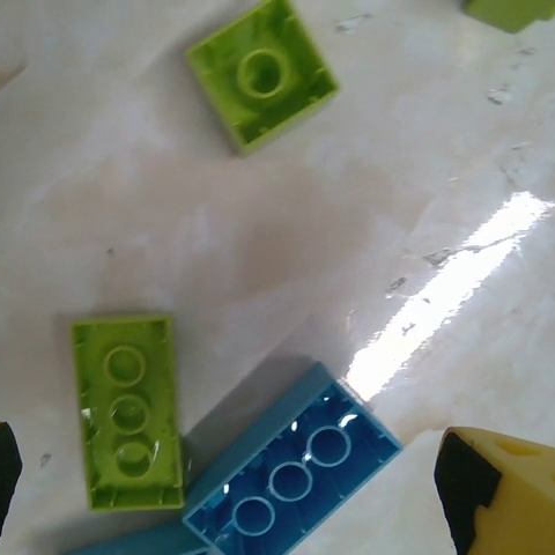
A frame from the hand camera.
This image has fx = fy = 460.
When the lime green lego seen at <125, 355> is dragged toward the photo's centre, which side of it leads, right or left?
right
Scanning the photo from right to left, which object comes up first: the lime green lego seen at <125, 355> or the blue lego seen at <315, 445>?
the blue lego
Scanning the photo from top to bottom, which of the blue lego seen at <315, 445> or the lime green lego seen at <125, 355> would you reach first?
the lime green lego
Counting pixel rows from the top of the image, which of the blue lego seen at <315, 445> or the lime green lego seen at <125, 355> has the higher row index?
the blue lego
